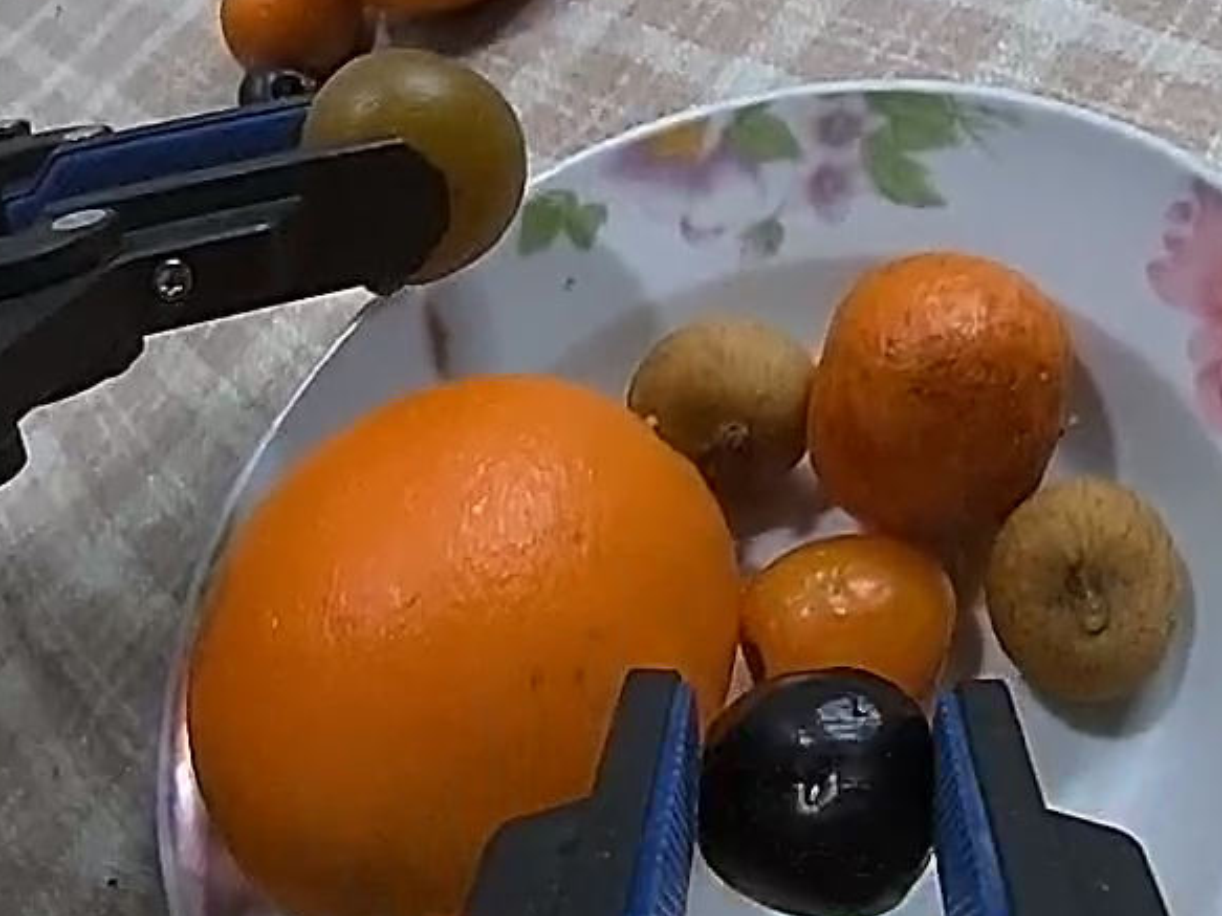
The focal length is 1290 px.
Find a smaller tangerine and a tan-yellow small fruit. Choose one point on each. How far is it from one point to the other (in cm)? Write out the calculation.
Smaller tangerine: pixel (866, 602), depth: about 16.1 cm
Tan-yellow small fruit: pixel (1086, 573), depth: about 15.2 cm
Gap across the image: about 2.6 cm
Depth gap = 16.1 - 15.2 = 0.9 cm
Distance = sqrt(gap across the image^2 + depth gap^2) = sqrt(2.6^2 + 0.9^2) = 2.8 cm
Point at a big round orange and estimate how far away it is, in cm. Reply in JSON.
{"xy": [434, 613], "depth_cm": 13.0}
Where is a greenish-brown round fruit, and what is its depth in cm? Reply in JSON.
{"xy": [434, 101], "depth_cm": 16.6}
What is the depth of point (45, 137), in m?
0.18
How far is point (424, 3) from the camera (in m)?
0.28
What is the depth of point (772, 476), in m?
0.18
